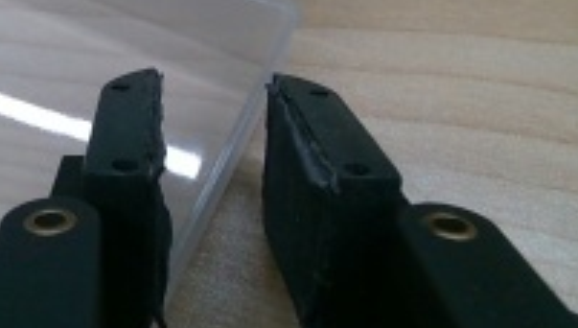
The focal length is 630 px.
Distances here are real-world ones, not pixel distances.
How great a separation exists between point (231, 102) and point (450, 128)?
0.146 feet

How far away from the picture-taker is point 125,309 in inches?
2.99

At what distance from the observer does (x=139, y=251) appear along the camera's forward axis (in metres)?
0.073

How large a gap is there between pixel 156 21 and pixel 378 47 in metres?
0.046

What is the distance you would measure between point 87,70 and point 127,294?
6.0 centimetres

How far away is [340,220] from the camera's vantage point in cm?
7.4

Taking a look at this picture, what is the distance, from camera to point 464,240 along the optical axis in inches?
2.87

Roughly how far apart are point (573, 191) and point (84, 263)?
95mm

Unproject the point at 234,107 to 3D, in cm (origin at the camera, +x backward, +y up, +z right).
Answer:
(-10.6, 1.0, -0.9)

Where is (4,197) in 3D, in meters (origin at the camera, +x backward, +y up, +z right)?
(-0.107, -0.006, -0.051)

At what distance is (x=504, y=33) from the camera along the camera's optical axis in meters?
0.138

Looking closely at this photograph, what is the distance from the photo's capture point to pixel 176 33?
11.4 centimetres

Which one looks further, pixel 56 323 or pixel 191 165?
pixel 191 165

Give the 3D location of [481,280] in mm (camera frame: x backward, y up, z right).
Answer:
(-66, -11, 18)

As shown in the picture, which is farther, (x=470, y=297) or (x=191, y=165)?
(x=191, y=165)

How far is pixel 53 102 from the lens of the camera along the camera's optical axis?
116mm

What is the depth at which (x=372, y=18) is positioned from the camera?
0.135 metres

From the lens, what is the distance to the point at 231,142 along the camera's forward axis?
9.9 centimetres

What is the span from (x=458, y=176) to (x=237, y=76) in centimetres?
4.5

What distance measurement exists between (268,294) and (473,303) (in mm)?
50
